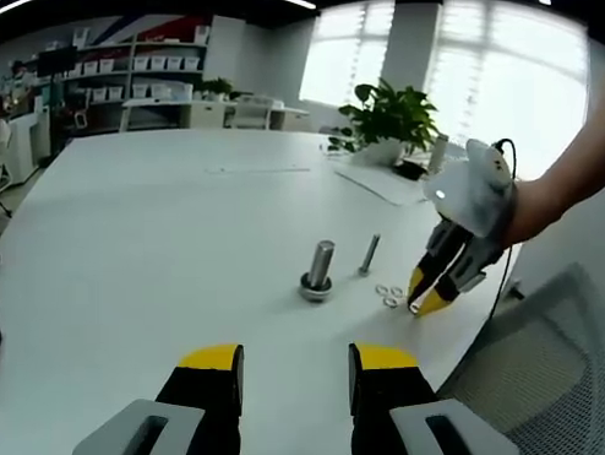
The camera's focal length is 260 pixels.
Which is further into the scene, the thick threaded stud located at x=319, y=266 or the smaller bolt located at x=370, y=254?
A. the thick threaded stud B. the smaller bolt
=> B
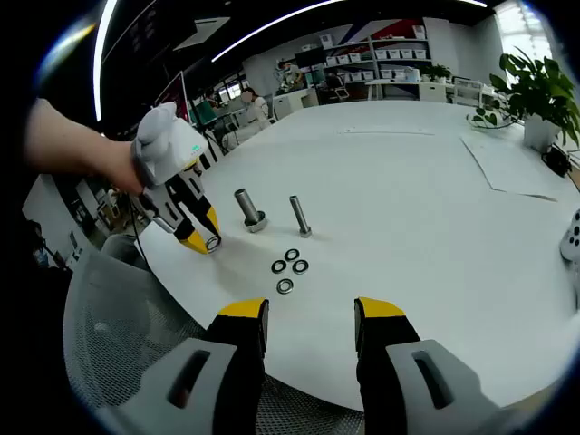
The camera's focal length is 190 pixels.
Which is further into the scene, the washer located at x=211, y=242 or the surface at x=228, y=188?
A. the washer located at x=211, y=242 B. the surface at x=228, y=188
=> B
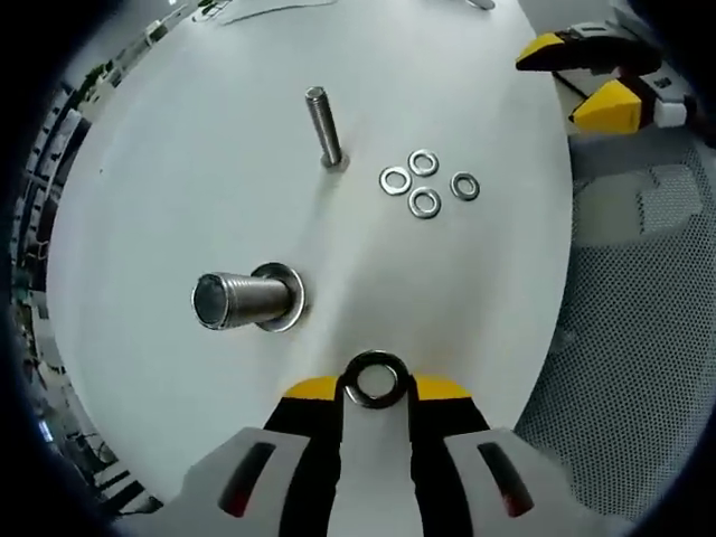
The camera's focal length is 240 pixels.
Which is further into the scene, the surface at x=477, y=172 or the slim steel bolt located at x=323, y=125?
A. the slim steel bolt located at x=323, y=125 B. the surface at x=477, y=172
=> B
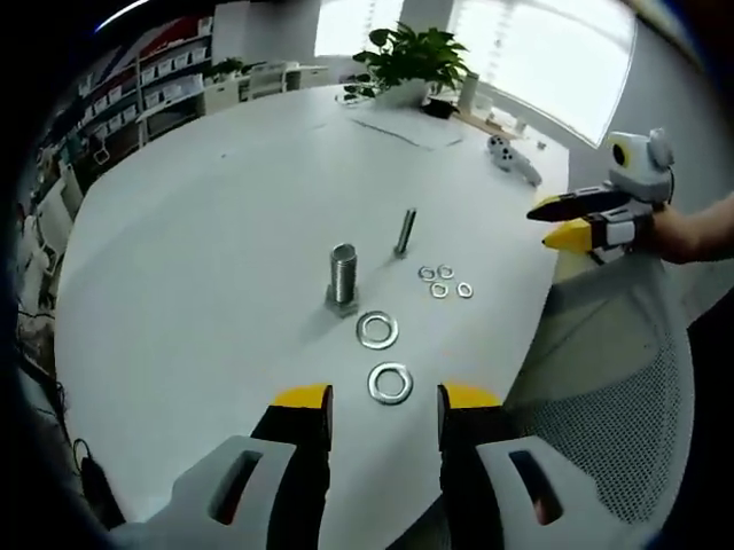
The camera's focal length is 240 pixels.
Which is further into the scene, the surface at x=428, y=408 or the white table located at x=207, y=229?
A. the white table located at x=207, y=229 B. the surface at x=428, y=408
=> A
